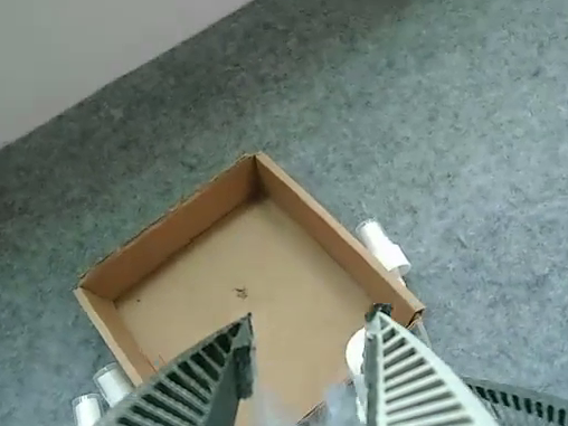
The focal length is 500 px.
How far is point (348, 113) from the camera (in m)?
0.39
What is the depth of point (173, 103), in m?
0.42
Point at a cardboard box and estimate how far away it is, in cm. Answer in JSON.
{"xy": [249, 246], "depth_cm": 35.7}
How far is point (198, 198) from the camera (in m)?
0.34
